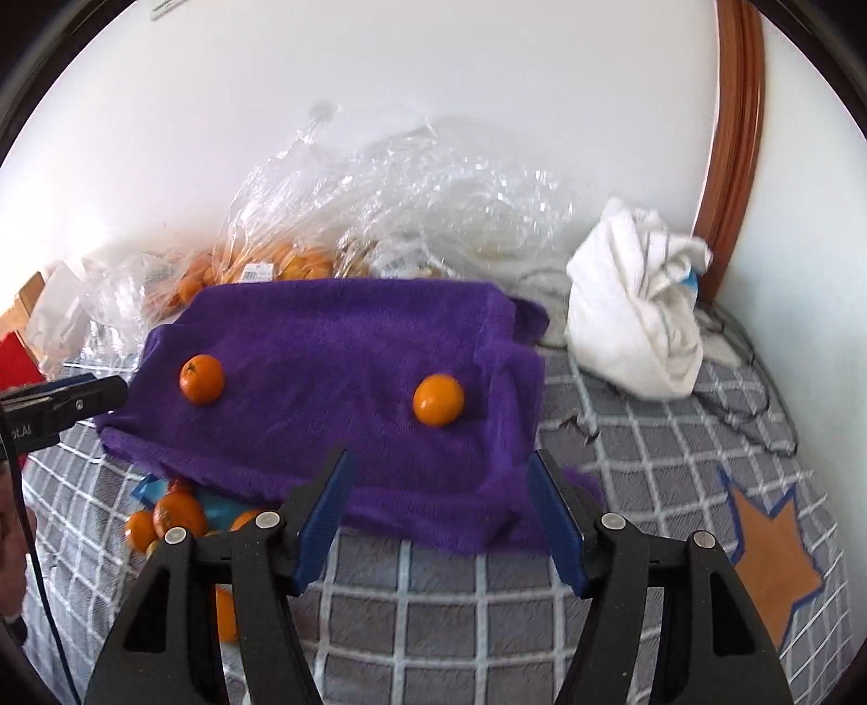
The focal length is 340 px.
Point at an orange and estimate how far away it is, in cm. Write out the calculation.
Position in the image: (438, 400)
Opposite edges: (438, 374), (438, 427)
Apparent size = 427 - 374 = 53 px
Actual size ≈ 3.5 cm
Depth = focal length · actual size / apparent size = 340 · 3.5 / 53 = 22.5 cm
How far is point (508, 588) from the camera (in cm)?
15.4
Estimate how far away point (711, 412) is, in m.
0.232
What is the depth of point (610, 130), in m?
0.313
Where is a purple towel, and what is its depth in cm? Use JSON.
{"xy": [326, 363], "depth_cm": 27.3}
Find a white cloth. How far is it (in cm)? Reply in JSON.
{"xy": [630, 324], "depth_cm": 21.9}
